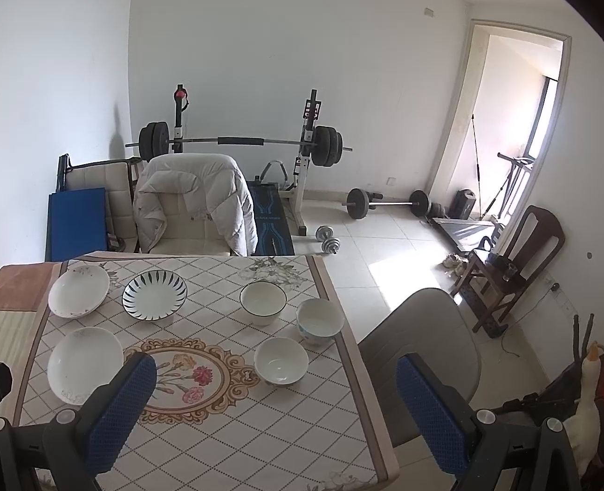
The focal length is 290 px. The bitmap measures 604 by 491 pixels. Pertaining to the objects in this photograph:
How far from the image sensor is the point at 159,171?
1.178 metres

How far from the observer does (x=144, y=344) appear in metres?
0.581

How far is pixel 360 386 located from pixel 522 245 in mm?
1945

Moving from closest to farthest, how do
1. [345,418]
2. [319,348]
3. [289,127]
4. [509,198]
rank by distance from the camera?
1. [345,418]
2. [319,348]
3. [289,127]
4. [509,198]

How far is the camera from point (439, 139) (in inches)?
104.67

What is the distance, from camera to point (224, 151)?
2293 millimetres

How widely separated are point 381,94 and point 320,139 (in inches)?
33.82

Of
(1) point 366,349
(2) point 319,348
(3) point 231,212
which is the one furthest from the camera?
(3) point 231,212

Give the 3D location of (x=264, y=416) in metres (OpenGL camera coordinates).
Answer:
(-0.070, -0.346, -0.508)

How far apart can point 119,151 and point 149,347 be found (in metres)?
1.944

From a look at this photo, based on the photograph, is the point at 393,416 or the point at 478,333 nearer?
the point at 393,416

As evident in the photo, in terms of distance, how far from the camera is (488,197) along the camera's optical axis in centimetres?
312.3

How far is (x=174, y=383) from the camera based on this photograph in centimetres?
52.2

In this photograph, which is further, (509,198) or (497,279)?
(509,198)

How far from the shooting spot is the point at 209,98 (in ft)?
6.788

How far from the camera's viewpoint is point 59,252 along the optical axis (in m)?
0.990

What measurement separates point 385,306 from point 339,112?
1679 millimetres

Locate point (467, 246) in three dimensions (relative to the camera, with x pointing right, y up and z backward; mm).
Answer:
(1657, 21, -2539)

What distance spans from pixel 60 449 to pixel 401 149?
3032 millimetres

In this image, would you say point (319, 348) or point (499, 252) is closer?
point (319, 348)

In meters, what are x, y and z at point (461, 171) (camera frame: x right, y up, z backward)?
(1.813, 0.864, -2.846)

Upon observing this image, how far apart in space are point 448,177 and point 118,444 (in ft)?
11.075

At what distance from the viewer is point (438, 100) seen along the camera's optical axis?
238.6cm
